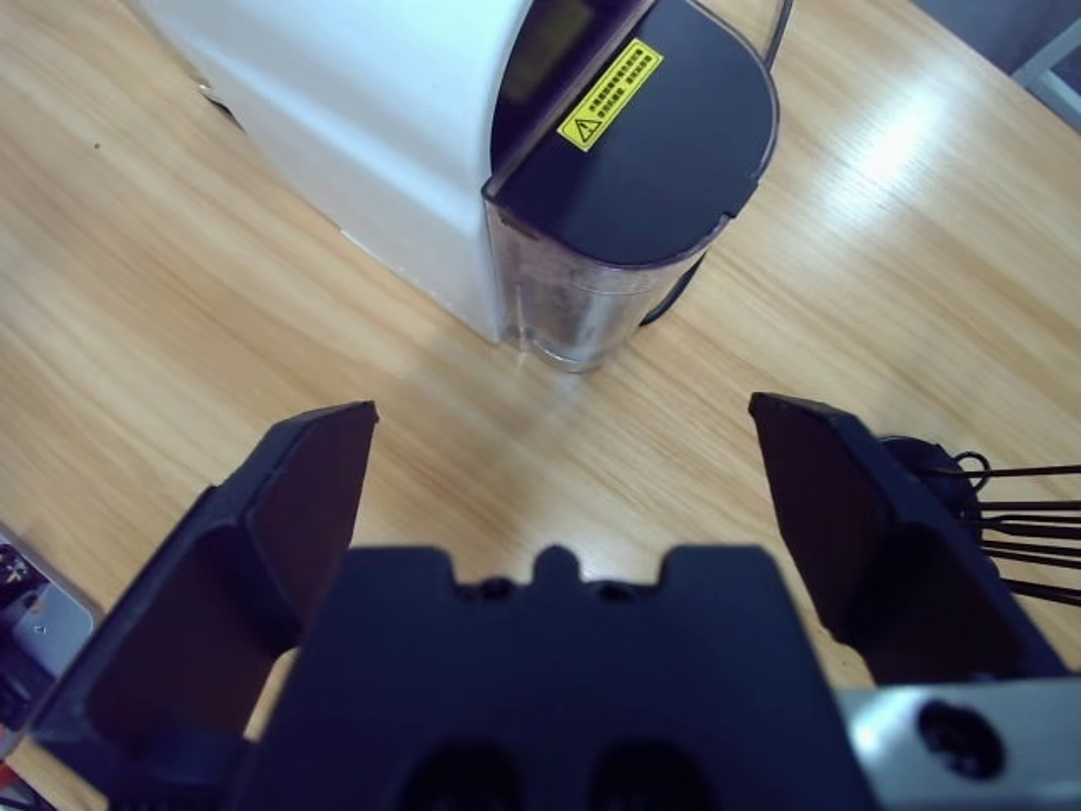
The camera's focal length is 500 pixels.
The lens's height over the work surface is 12.6 in.
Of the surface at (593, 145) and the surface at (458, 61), the surface at (593, 145) is lower.
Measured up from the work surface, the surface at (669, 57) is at 6.6 in.
